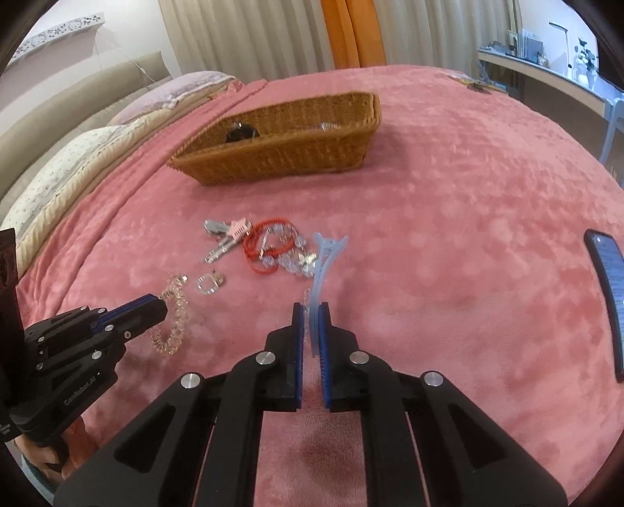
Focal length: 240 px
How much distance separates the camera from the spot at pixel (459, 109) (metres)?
roughly 0.371 metres
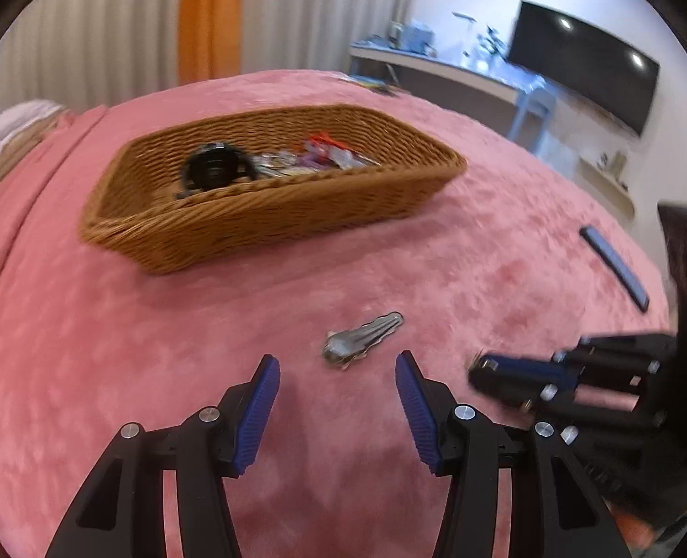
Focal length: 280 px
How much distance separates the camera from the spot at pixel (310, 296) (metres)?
roughly 0.169 metres
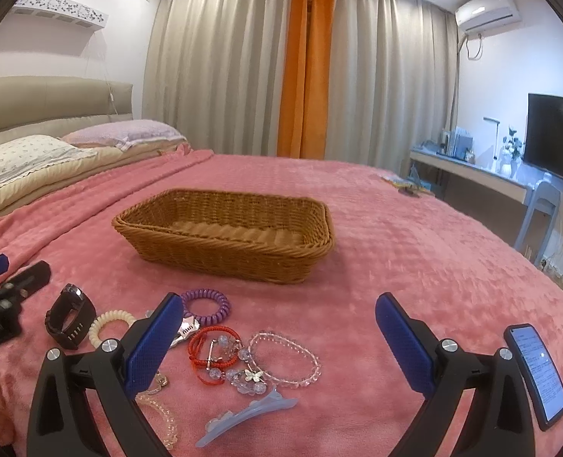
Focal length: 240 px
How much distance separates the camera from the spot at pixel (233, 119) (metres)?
roughly 1.894 metres
